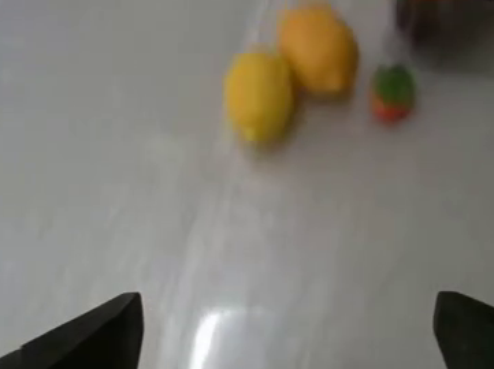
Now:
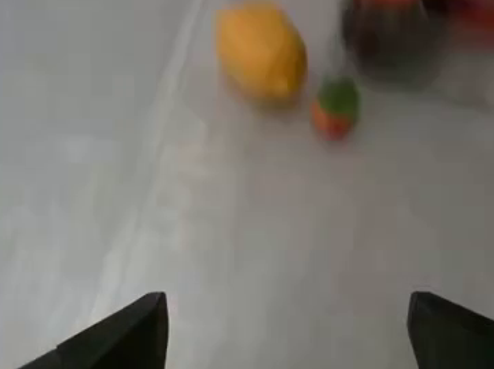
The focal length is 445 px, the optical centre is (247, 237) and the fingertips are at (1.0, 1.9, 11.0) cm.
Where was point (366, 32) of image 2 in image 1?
[420, 18]
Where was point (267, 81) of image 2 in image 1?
[321, 75]
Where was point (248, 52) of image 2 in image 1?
[303, 52]
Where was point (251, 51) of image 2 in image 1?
[306, 49]
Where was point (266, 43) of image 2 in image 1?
[319, 41]
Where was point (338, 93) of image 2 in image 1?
[391, 80]
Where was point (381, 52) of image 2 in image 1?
[434, 37]
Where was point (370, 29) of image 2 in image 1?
[424, 15]
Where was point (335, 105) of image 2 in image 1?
[390, 93]
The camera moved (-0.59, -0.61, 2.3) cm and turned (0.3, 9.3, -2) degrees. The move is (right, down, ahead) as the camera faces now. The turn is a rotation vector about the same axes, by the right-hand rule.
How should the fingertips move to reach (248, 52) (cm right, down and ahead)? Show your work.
Same point in image 1: (303, 52)
Lens distortion: small, but the parallax is too slight for a reliable depth
Depth by eye ~ 26.6 cm
Right of the camera ~ 0.0 cm
Down from the camera ~ -11.2 cm
From the fingertips = (right, down, depth) - fingertips = (0.0, -11.2, 26.6) - (1.0, 1.9, 11.0) = (-1.0, -13.1, 15.6) cm
Between the fingers? no
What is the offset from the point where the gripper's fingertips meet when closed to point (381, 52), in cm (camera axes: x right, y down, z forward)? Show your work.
Same point in image 1: (434, 37)
Lens distortion: small, but the parallax is too slight for a reliable depth
Depth by eye ~ 30.2 cm
Right of the camera = (x - centre x) * depth / focal length = (381 - 247) * 30.2 / 445 = 9.1 cm
Down from the camera = (y - centre y) * depth / focal length = (52 - 237) * 30.2 / 445 = -12.6 cm
From the fingertips = (right, down, depth) - fingertips = (9.1, -12.6, 30.2) - (1.0, 1.9, 11.0) = (8.1, -14.5, 19.2) cm
Between the fingers? no
